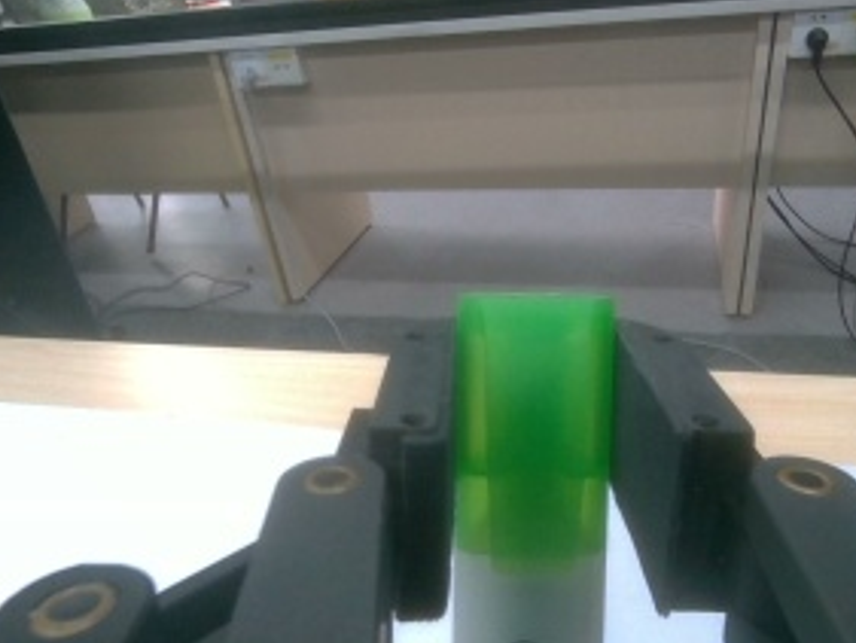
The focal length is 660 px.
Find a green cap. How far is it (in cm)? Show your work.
Position in the image: (534, 339)
Opposite edges: (534, 297), (534, 565)
Span in the image = 565 - 297 = 268 px
Physical span ≈ 3.8 cm
Depth = focal length * physical span / span in the image = 660 * 3.8 / 268 = 9.4 cm
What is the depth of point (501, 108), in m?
1.414
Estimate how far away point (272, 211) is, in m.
1.659
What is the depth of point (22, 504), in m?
0.329
